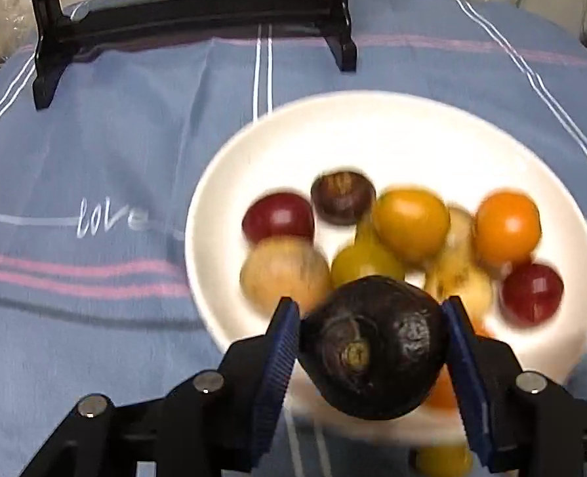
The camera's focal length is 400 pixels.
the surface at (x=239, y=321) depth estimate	0.202 metres.
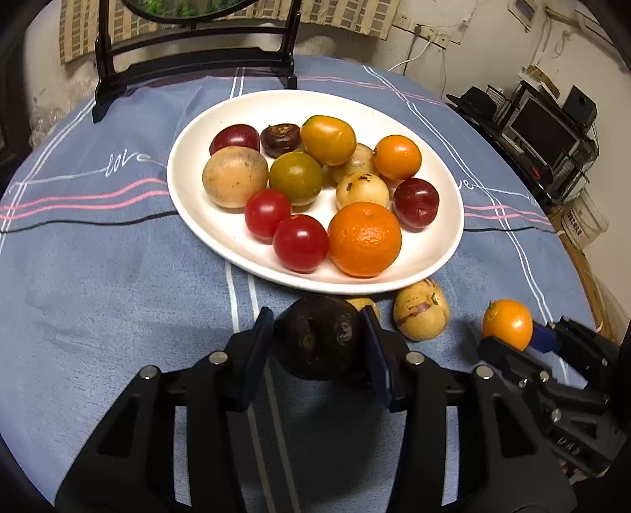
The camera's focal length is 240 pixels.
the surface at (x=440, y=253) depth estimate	0.152 metres.
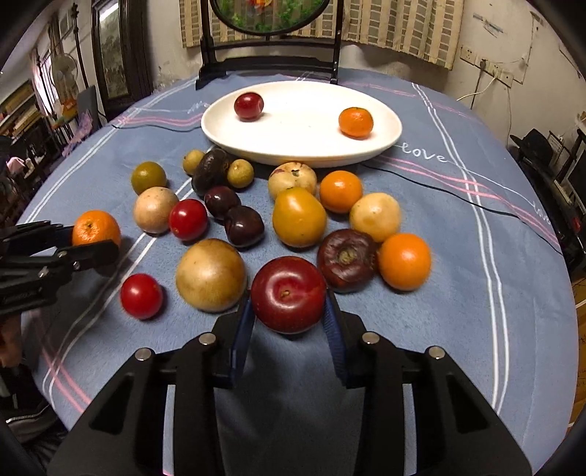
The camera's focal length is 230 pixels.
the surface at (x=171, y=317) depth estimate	0.128 metres.
